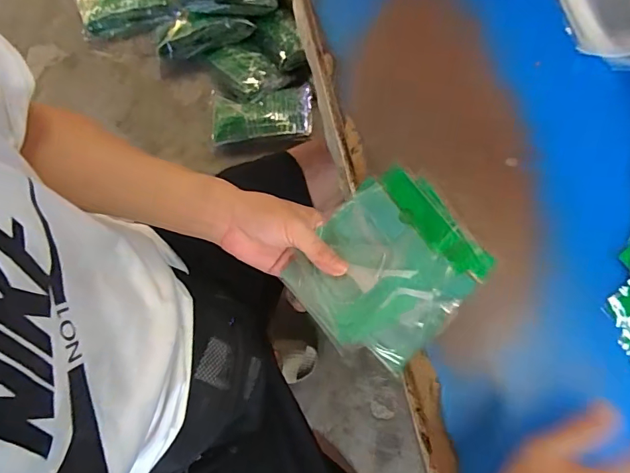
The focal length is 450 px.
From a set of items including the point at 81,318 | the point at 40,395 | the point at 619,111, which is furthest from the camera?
the point at 619,111

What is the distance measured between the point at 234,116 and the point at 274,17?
306mm

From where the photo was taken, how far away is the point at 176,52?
1333mm

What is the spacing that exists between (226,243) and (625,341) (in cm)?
39.2

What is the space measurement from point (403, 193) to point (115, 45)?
1265mm

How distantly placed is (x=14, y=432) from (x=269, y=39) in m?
1.233

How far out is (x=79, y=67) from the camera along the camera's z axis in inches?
53.11

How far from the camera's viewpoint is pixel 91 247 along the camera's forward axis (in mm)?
397

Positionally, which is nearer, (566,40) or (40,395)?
(40,395)

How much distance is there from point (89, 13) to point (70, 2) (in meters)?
0.240

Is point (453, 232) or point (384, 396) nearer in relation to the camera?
point (453, 232)

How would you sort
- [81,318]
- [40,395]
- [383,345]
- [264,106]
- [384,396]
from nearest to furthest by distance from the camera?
[40,395] → [81,318] → [383,345] → [384,396] → [264,106]

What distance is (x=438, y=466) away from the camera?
0.391 meters

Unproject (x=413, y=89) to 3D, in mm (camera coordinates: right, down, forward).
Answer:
(123, -182, 568)

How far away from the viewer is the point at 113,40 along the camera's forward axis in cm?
135.5

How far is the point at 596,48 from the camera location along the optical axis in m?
0.501

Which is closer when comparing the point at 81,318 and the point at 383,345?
the point at 81,318

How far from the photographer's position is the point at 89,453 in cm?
31.9

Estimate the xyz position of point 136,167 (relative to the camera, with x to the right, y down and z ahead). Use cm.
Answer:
(-16.8, -6.4, 42.7)

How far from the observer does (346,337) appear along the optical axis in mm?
398

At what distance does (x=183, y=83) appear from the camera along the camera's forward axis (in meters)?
1.343

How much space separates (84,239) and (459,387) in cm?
35.6

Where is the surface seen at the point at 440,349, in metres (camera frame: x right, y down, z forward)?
(0.114, 0.104, 0.404)
